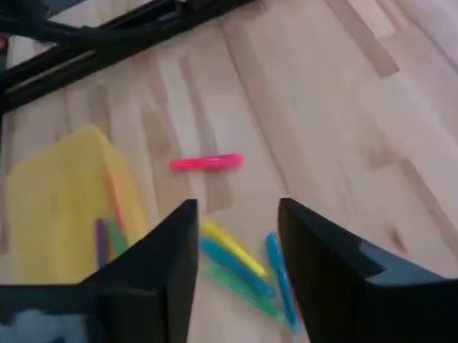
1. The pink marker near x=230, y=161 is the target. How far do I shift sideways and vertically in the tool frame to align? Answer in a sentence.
It's 0.7cm to the right and 7.3cm down.
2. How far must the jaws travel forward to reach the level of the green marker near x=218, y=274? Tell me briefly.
The green marker near x=218, y=274: 16.2cm.
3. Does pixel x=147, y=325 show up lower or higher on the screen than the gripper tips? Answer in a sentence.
Pixel x=147, y=325 is lower in the photo.
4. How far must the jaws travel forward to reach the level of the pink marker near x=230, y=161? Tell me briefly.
The pink marker near x=230, y=161: 24.4cm.
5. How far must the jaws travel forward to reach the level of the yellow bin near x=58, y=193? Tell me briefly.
The yellow bin: 28.2cm.
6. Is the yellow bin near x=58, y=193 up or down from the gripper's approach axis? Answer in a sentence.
The gripper should go down.
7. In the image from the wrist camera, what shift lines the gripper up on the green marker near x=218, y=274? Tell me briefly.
About 0.6cm to the left and 16.0cm down.
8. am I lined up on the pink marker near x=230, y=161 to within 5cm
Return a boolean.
False
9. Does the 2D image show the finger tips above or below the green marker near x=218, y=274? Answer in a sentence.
The finger tips appear above the green marker near x=218, y=274 in the 2D image.
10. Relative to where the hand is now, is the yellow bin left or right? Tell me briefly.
Left!
